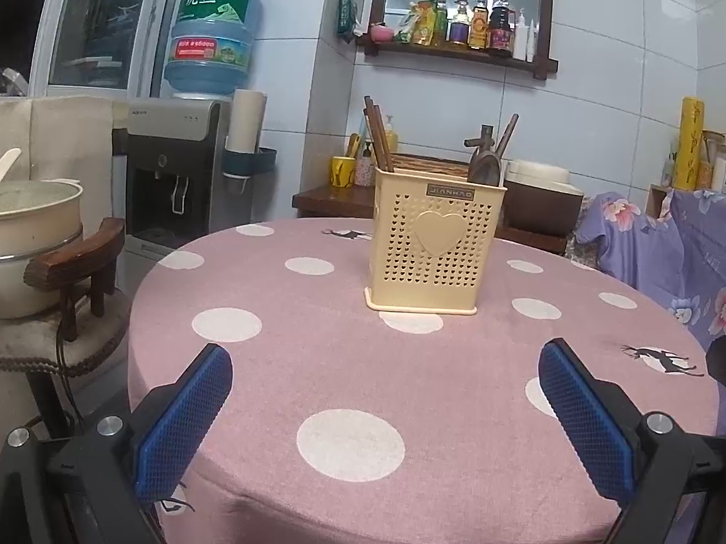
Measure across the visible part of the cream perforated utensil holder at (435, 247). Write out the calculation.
Real span ≈ 13.2 cm
Edges: (373, 238), (488, 249)
Apparent span = √((488 − 373)² + (249 − 238)²) = 116 px
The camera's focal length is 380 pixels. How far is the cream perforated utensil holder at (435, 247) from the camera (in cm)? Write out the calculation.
Depth = focal length × real span ÷ apparent span = 380 × 13.2 ÷ 116 = 43.2 cm
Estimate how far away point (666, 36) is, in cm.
114.3
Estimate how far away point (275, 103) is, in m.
1.114
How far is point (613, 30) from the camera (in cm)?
119.9
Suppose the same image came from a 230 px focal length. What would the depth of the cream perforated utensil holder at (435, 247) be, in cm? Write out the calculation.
Depth = focal length × real span ÷ apparent span = 230 × 13.2 ÷ 116 = 26.2 cm
